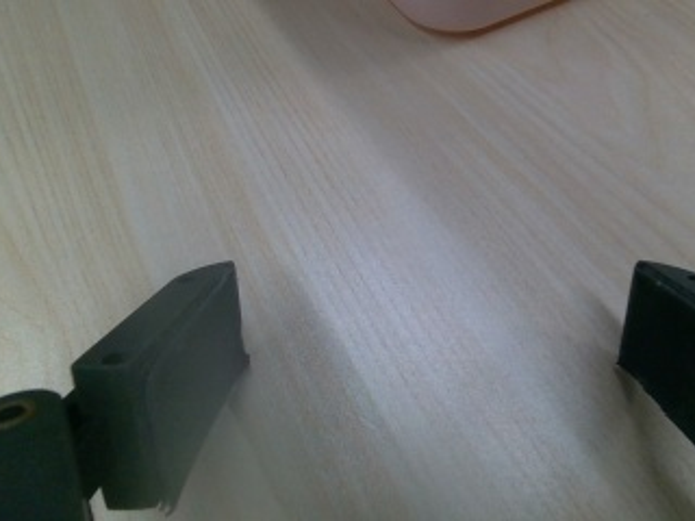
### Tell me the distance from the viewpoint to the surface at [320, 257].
12.0 cm

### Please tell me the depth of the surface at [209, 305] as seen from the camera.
8.1 cm

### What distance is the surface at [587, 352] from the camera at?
10.2 cm

